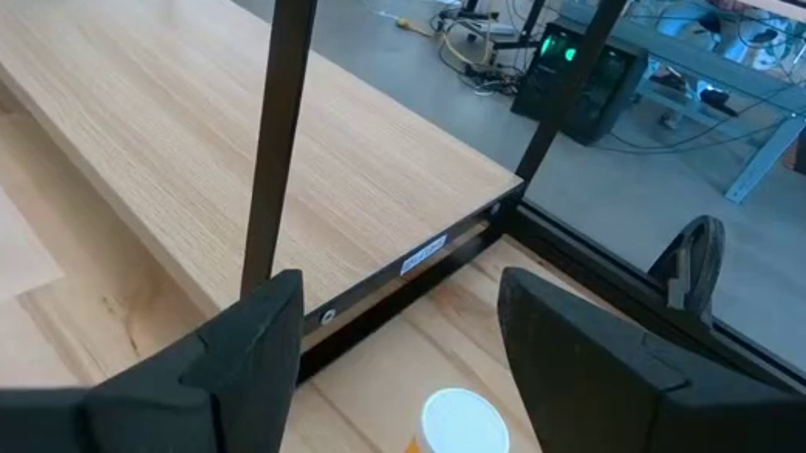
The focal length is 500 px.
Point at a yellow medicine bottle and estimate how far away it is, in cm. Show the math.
Location: (460, 447)
Edge pixels: (416, 434), (508, 434)
Apparent span = 508 - 416 = 92 px
Actual span ≈ 2.7 cm
Depth = focal length * actual span / apparent span = 500 * 2.7 / 92 = 14.7 cm
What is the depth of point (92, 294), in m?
0.225
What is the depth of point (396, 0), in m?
3.778
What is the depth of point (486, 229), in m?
0.313
